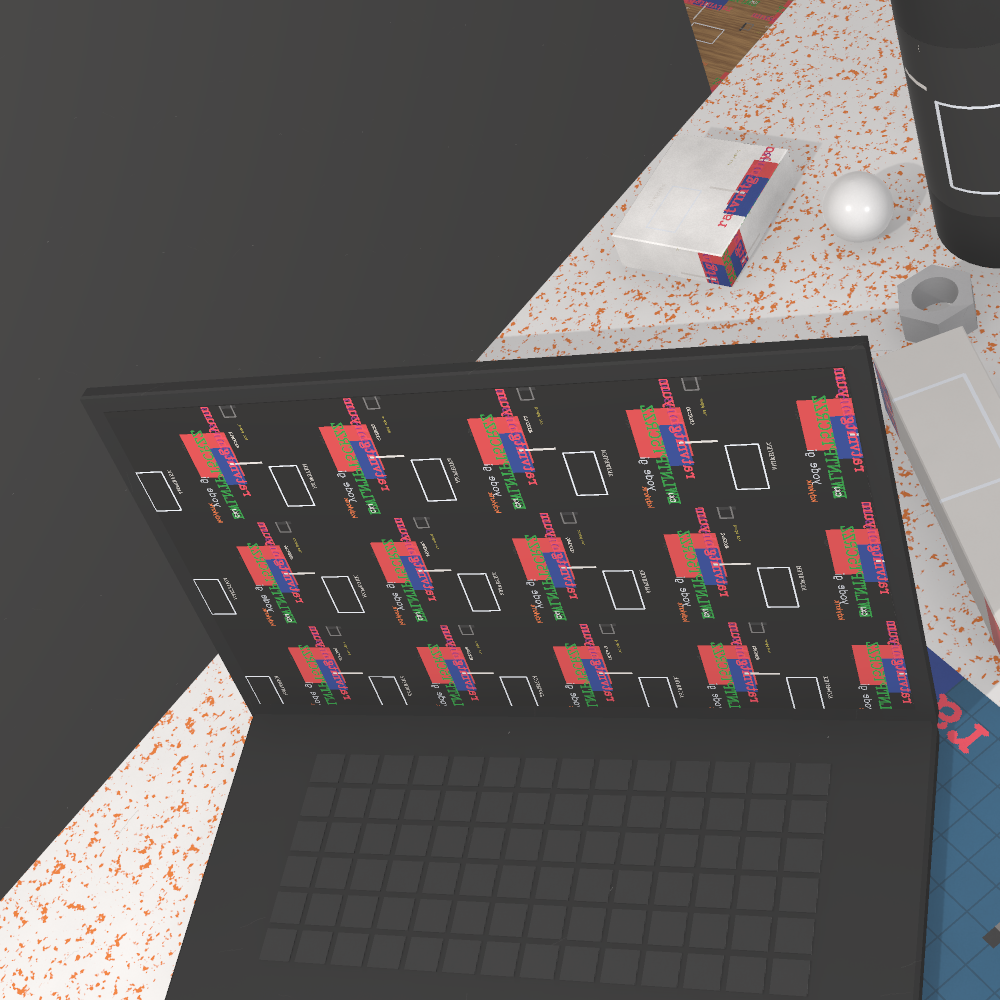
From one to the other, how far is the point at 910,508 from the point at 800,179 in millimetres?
260

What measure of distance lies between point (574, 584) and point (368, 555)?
0.323ft

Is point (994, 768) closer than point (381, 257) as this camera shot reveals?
Yes

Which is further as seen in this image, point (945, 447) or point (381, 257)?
point (381, 257)

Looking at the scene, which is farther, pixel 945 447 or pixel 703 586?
pixel 945 447

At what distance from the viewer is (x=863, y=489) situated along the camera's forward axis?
74.4 centimetres

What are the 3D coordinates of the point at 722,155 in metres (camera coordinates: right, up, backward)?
(0.132, 0.205, -1.084)

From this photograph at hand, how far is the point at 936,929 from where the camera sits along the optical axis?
30.85 inches

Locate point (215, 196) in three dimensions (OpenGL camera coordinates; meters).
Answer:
(-0.172, 0.184, -1.106)

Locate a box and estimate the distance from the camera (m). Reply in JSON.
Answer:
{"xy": [705, 209], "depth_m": 1.061}

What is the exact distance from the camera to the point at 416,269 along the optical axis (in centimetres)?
126.1

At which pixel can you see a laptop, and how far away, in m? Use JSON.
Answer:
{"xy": [553, 676], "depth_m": 0.876}

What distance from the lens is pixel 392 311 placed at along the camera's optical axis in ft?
4.13

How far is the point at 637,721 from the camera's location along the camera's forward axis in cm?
88.1

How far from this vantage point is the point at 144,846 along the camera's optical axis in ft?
3.11

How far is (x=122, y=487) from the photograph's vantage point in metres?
1.13

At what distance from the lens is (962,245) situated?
999 millimetres

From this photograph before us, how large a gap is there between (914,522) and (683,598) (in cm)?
16.3

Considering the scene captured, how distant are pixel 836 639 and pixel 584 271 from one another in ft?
1.21
